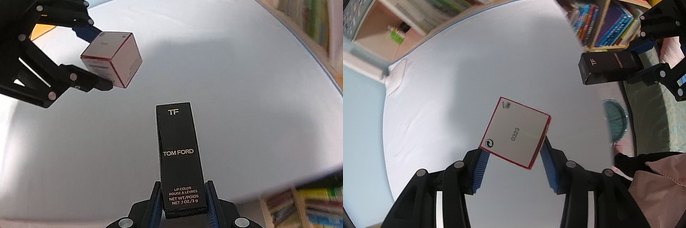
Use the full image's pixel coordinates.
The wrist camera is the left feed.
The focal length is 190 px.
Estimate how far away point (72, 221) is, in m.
0.19
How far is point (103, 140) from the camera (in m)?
0.24
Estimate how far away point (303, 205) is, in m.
0.51
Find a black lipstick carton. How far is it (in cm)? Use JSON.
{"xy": [181, 156], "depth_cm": 12.0}
